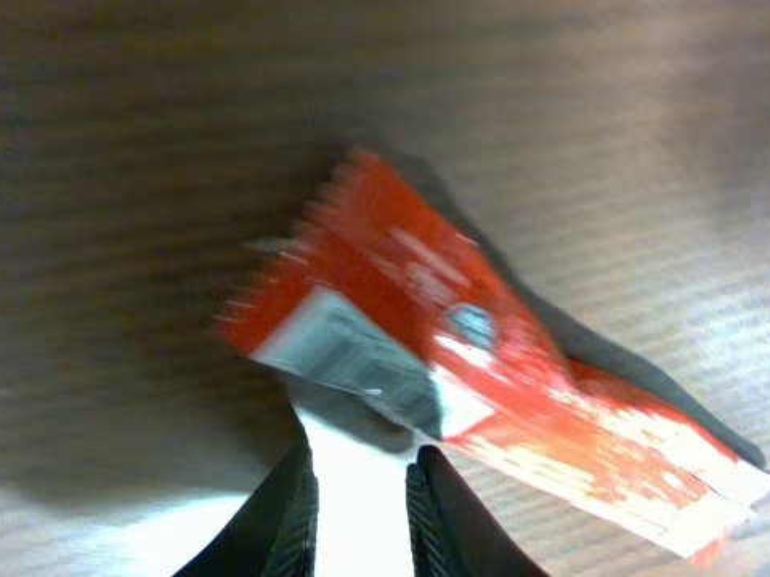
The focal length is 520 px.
how much to move the arm left or right and up or down so it lines up with the red packet
=> right 0.4 centimetres, up 3.7 centimetres
Range to the red packet?
=> roughly 7.3 centimetres
